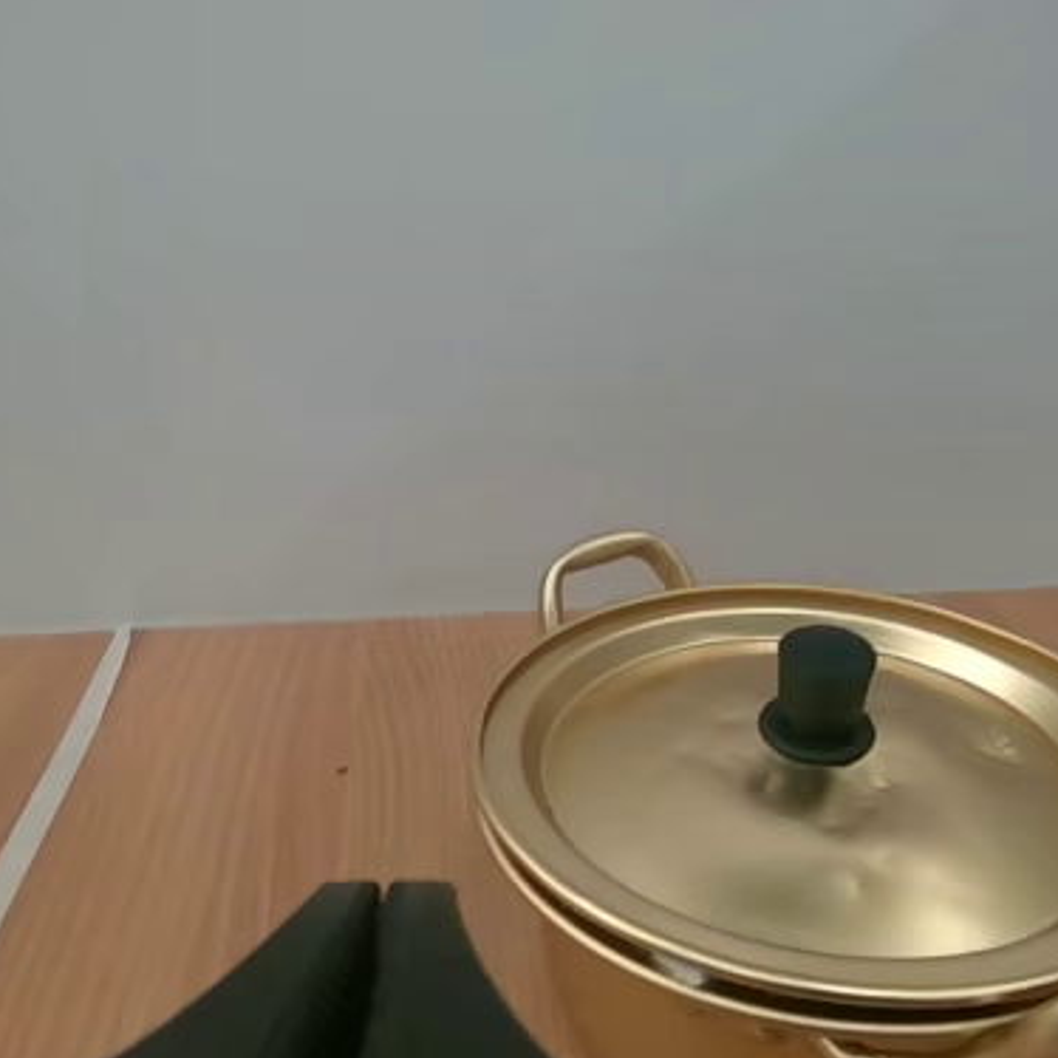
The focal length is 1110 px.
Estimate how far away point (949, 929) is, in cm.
21.7
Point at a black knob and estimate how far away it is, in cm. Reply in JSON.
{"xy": [818, 725], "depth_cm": 26.0}
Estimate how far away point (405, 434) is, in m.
0.457
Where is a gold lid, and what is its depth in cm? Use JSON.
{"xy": [1008, 841], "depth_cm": 24.2}
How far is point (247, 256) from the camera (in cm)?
41.9
